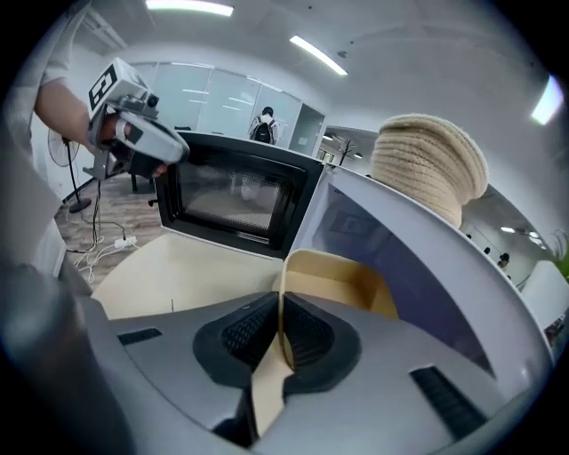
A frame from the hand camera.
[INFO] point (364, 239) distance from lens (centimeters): 34.0
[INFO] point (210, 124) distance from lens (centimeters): 225.3
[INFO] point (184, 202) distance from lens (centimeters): 27.0
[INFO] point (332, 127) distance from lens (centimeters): 338.7
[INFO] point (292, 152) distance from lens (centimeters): 20.4
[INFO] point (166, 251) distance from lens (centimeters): 25.8
